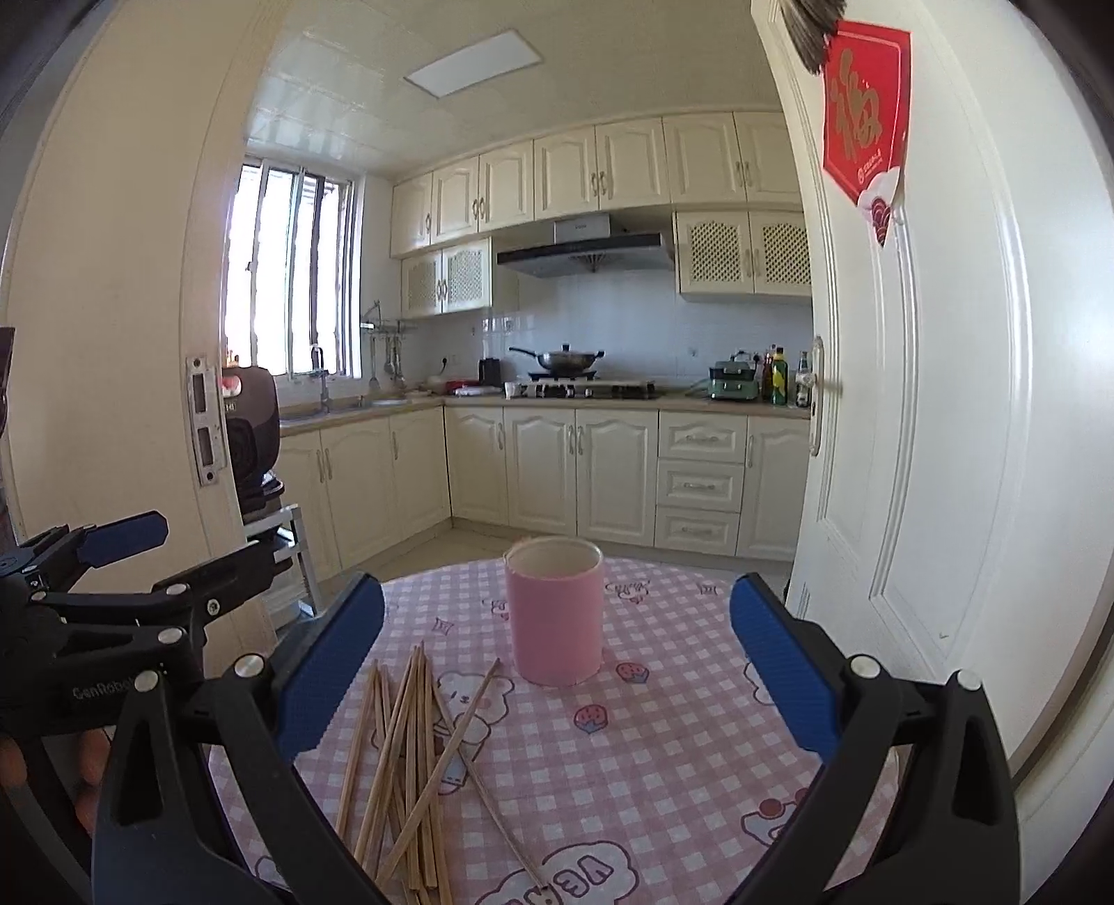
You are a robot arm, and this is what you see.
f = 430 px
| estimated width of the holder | 7.2cm |
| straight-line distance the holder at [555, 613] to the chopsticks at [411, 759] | 15.1cm |
